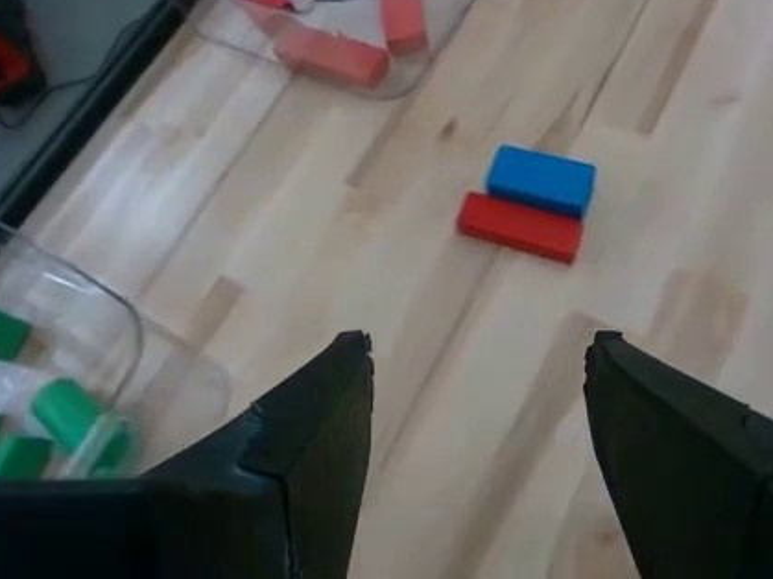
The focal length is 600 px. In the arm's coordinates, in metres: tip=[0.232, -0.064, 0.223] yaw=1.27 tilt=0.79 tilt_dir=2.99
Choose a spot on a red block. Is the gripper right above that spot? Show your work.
Red block: pixel (537, 231)
Spot straight below the gripper: (512, 470)
Error right in the image ≈ 0.023 m
Error up in the image ≈ 0.134 m
Image right, in the arm's axes = (cos(yaw), sin(yaw)) = (cos(1.27), sin(1.27)) = (0.296, 0.955)
Image up, in the arm's axes = (-sin(yaw), cos(yaw)) = (-0.955, 0.296)
Move = error right * image right + error up * image up = 0.023 * (0.296, 0.955) + 0.134 * (-0.955, 0.296) = (-0.121, 0.062) m
New position = tip + move = (0.232, -0.064) + (-0.121, 0.062) = (0.111, -0.002) m
Distance to move = sqrt((-0.121)^2 + 0.062^2) = 0.136 m
Lined up (within 0.02 m)? 0.136 >= 0.02, so no
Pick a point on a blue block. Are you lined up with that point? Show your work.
Blue block: pixel (534, 179)
Spot straight below the gripper: (512, 470)
Error right in the image ≈ 0.023 m
Error up in the image ≈ 0.161 m
Image right, in the arm's axes = (cos(yaw), sin(yaw)) = (cos(1.27), sin(1.27)) = (0.296, 0.955)
Image up, in the arm's axes = (-sin(yaw), cos(yaw)) = (-0.955, 0.296)
Move = error right * image right + error up * image up = 0.023 * (0.296, 0.955) + 0.161 * (-0.955, 0.296) = (-0.147, 0.070) m
New position = tip + move = (0.232, -0.064) + (-0.147, 0.070) = (0.085, 0.006) m
Distance to move = sqrt((-0.147)^2 + 0.070^2) = 0.163 m
Lined up (within 0.02 m)? 0.163 >= 0.02, so no
